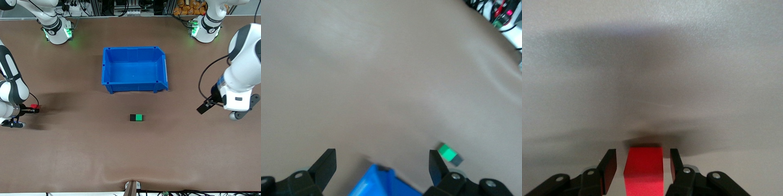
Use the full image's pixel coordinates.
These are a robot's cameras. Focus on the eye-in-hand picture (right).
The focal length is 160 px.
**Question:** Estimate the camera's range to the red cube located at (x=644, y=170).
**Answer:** 14.0 cm

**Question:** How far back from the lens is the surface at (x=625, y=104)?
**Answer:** 14.9 cm

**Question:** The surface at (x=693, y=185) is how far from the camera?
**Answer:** 9.9 cm

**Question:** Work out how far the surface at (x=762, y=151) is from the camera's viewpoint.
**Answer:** 16.6 cm

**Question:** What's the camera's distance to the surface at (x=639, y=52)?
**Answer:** 13.1 cm

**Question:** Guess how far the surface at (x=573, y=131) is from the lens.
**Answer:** 16.2 cm

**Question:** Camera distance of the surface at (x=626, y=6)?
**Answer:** 11.8 cm

